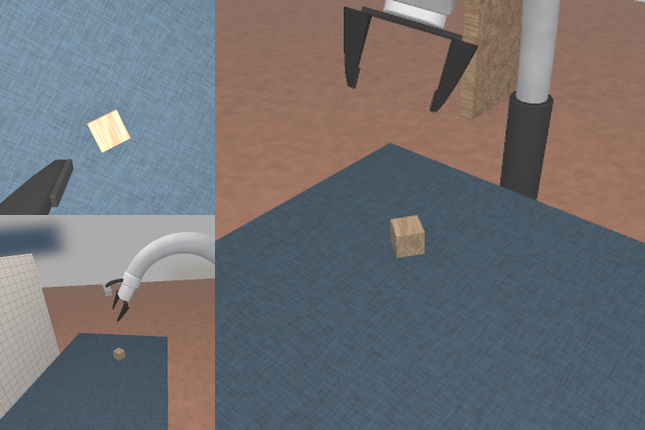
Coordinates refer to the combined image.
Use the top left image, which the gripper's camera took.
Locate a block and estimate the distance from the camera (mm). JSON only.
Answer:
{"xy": [108, 130], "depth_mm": 277}

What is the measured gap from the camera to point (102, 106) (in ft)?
1.032

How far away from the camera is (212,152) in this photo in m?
0.321

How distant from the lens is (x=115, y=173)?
0.313 metres

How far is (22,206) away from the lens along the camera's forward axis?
0.087 metres

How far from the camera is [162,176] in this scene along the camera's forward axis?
0.316m

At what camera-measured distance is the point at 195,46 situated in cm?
32.3

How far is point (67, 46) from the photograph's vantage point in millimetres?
314
